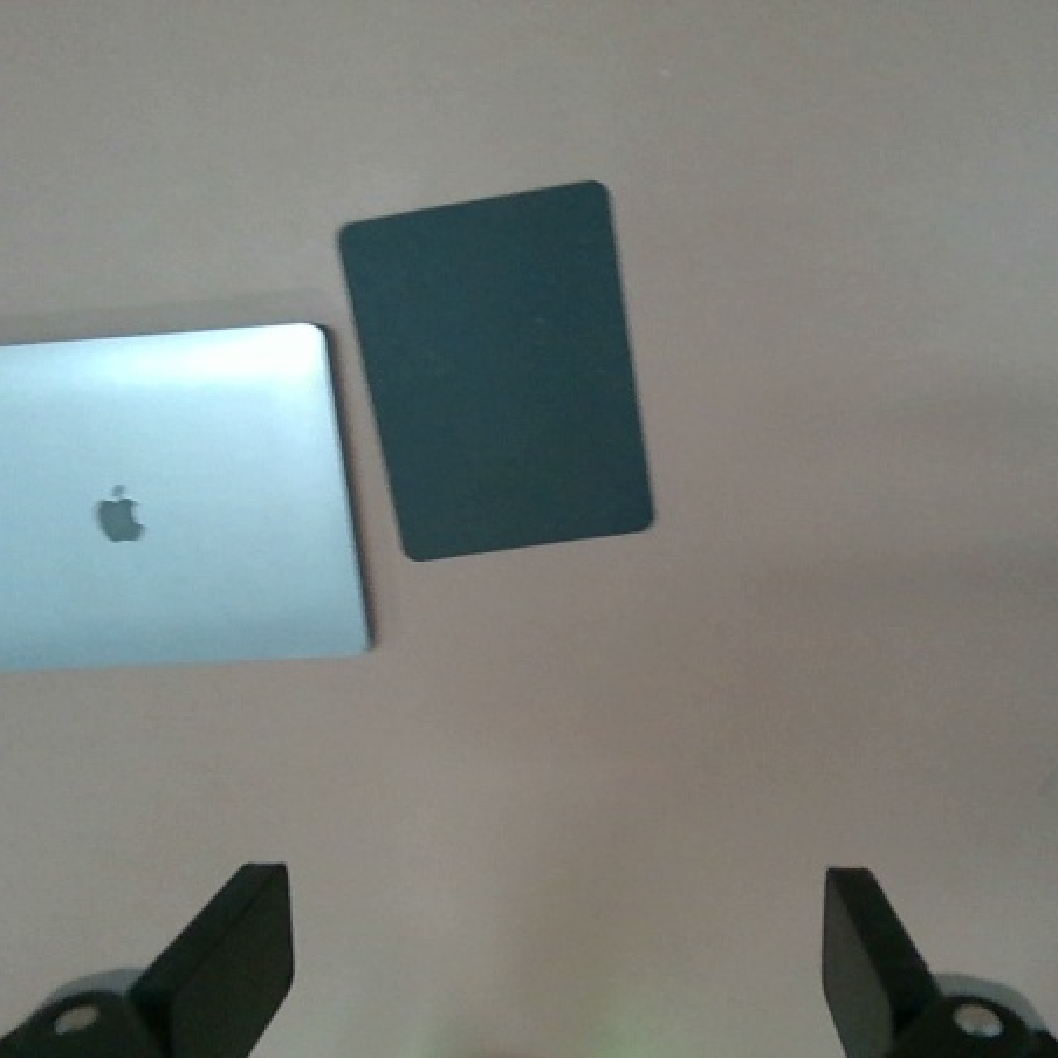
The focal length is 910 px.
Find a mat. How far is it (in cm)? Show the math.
Pixel: (495, 368)
Endpoints: (471, 202), (528, 546)
Size in pixels = √((528 − 471)² + (546 − 202)²) = 349 px
Physical size ≈ 20.8 cm
Distance = focal length × physical size / size in pixels = 910 × 20.8 / 349 = 54.2 cm
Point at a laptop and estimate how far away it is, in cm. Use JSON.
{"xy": [127, 495], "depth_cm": 57.5}
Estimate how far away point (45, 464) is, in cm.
57.3
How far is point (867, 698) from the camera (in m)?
0.598
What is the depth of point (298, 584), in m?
0.585
